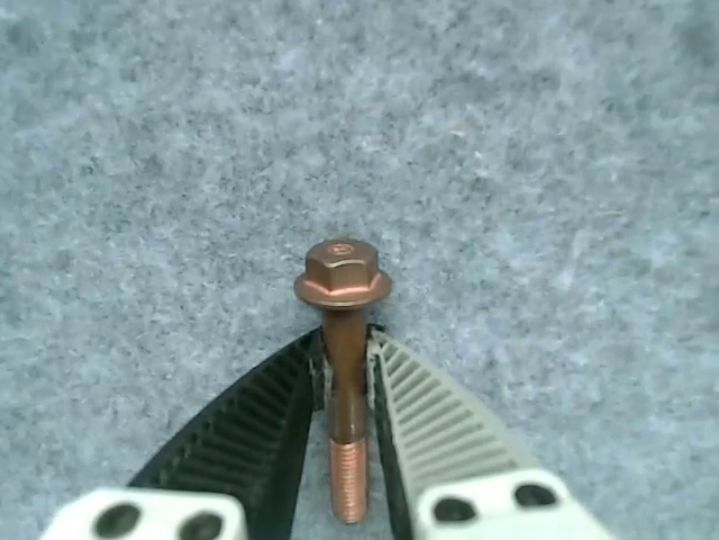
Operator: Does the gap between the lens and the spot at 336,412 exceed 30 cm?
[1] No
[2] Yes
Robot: [1] No
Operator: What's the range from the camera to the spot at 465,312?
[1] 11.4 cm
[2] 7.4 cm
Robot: [1] 11.4 cm
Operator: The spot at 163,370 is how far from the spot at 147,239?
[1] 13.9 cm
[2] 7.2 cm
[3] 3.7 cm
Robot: [3] 3.7 cm
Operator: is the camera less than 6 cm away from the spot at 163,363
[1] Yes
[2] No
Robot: [2] No
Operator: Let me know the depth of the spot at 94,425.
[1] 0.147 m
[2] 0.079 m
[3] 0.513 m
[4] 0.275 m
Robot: [1] 0.147 m
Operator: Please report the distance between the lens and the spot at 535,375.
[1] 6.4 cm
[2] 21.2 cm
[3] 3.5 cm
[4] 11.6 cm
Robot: [4] 11.6 cm
